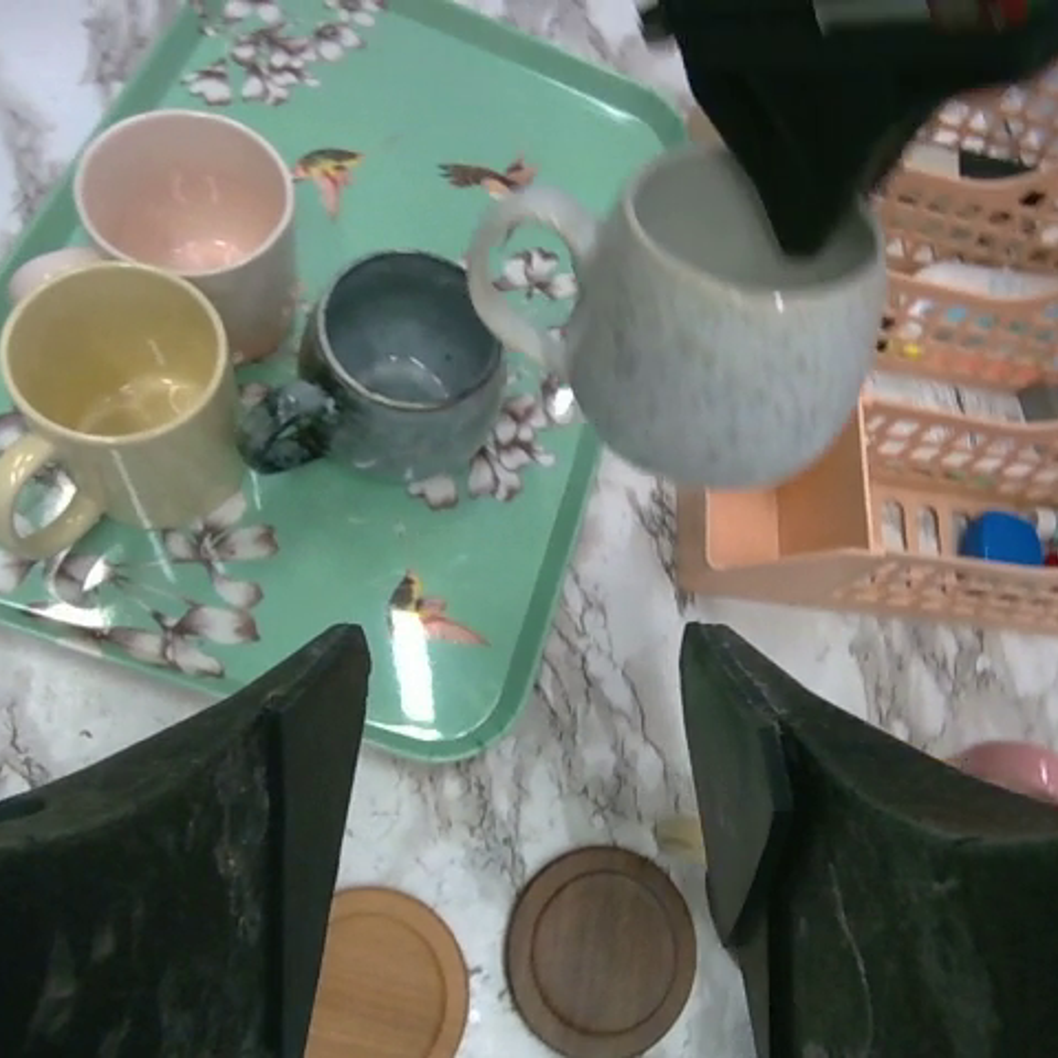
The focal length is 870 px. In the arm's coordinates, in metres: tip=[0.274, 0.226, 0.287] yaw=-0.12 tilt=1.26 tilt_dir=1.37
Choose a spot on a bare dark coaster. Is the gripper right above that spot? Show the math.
Bare dark coaster: pixel (600, 942)
Where the gripper would land: (389, 784)
Error right in the image ≈ 0.097 m
Error up in the image ≈ -0.068 m
Image right, in the arm's axes = (cos(yaw), sin(yaw)) = (cos(-0.12), sin(-0.12)) = (0.993, -0.120)
Image up, in the arm's axes = (-sin(yaw), cos(yaw)) = (0.120, 0.993)
Move = error right × image right + error up × image up = 0.097 × (0.993, -0.120) + (-0.068) × (0.120, 0.993) = (0.088, -0.079) m
Goal = tip + move = (0.274, 0.226) + (0.088, -0.079) = (0.362, 0.147) m
Distance to move = √(0.088² + (-0.079)²) = 0.118 m
Lined up (within 0.02 m)? 0.118 ≥ 0.02, so no
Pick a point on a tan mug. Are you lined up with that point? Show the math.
Tan mug: pixel (111, 353)
Where the gripper would land: (389, 784)
Error right in the image ≈ -0.136 m
Error up in the image ≈ 0.176 m
Image right, in the arm's axes = (cos(yaw), sin(yaw)) = (cos(-0.12), sin(-0.12)) = (0.993, -0.120)
Image up, in the arm's axes = (-sin(yaw), cos(yaw)) = (0.120, 0.993)
Move = error right × image right + error up × image up = -0.136 × (0.993, -0.120) + 0.176 × (0.120, 0.993) = (-0.114, 0.191) m
Goal = tip + move = (0.274, 0.226) + (-0.114, 0.191) = (0.160, 0.417) m
Distance to move = √((-0.114)² + 0.191²) = 0.222 m
Lined up (within 0.02 m)? 0.222 ≥ 0.02, so no
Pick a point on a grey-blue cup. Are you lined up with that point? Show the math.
Grey-blue cup: pixel (411, 417)
Where the gripper would land: (389, 784)
Error right in the image ≈ -0.007 m, after correcting for the viewing angle (in raw pixels, the point is right of the landing spot)
Error up in the image ≈ 0.141 m
Image right, in the arm's axes = (cos(yaw), sin(yaw)) = (cos(-0.12), sin(-0.12)) = (0.993, -0.120)
Image up, in the arm's axes = (-sin(yaw), cos(yaw)) = (0.120, 0.993)
Move = error right × image right + error up × image up = -0.007 × (0.993, -0.120) + 0.141 × (0.120, 0.993) = (0.010, 0.141) m
Goal = tip + move = (0.274, 0.226) + (0.010, 0.141) = (0.284, 0.367) m
Distance to move = √(0.010² + 0.141²) = 0.141 m
Lined up (within 0.02 m)? 0.141 ≥ 0.02, so no
